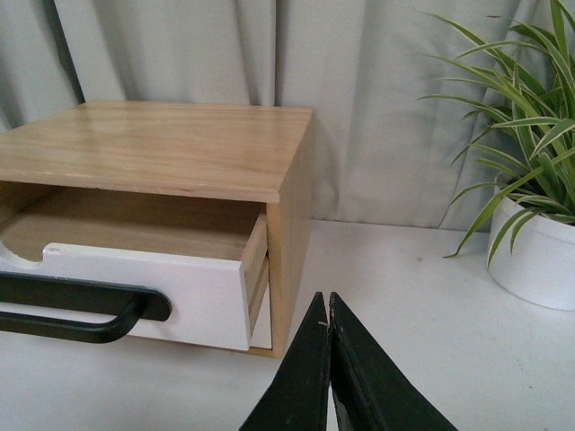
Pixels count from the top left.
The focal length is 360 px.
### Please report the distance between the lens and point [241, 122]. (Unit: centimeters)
roughly 44.3 centimeters

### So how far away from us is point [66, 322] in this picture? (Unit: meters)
roughly 0.224 meters

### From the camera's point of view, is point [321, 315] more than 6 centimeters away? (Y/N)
Y

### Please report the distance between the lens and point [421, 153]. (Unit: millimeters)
roughly 534 millimeters

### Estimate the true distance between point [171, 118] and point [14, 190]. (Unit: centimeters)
roughly 19.6 centimeters

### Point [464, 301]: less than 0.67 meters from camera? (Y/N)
Y

